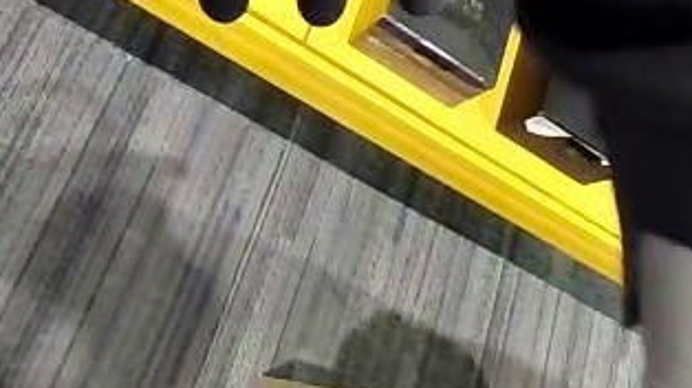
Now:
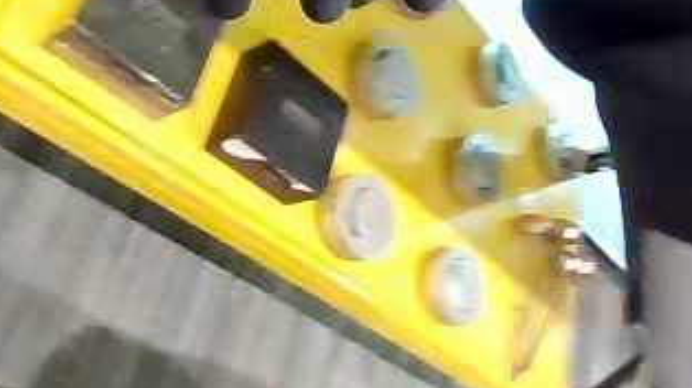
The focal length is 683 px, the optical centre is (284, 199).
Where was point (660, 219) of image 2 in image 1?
on the gripper
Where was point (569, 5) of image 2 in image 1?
on the gripper
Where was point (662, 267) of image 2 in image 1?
on the gripper
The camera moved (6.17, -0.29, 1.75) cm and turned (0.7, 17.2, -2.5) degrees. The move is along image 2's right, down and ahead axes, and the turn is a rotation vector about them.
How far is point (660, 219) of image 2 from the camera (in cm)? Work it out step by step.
In image 1: it moves with the camera, so can't triangulate
Depth ≈ 8.3 cm
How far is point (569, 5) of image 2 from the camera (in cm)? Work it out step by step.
In image 1: it moves with the camera, so can't triangulate
Depth ≈ 6.5 cm
